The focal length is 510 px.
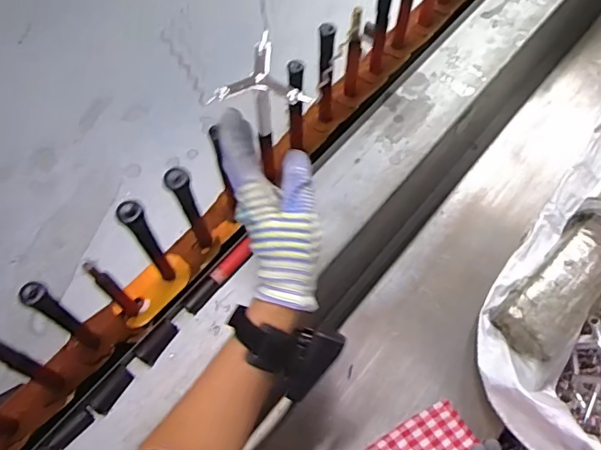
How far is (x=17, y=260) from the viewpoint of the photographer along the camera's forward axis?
59.1 centimetres

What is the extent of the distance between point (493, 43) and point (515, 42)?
0.108ft

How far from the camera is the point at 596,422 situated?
3.011 feet

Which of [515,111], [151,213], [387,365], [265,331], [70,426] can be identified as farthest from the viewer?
[515,111]

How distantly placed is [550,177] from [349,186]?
1.352 ft

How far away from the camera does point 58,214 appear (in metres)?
0.621

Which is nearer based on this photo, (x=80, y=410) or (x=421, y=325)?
(x=80, y=410)

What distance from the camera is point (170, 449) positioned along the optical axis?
41.4 centimetres

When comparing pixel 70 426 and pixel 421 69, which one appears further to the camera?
pixel 421 69

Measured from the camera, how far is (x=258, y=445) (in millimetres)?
646

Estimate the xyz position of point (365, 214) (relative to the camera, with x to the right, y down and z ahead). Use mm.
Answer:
(77, -13, 607)

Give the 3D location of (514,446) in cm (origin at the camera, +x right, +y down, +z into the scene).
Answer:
(27.2, 28.3, 65.3)

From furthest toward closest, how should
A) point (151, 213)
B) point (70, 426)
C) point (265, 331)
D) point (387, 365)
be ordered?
point (387, 365), point (151, 213), point (70, 426), point (265, 331)

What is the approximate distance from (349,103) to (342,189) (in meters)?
0.123

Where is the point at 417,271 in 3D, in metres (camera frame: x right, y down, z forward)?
(0.174, 0.069, 0.763)

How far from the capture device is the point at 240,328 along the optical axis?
0.437 m

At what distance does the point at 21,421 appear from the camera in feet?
1.627

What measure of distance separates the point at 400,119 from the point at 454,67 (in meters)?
0.121

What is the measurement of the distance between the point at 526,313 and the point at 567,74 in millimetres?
491

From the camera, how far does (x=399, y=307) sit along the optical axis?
2.433ft

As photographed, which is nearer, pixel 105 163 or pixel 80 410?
pixel 80 410

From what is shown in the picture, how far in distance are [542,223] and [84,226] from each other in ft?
2.120

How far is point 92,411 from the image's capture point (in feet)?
1.681
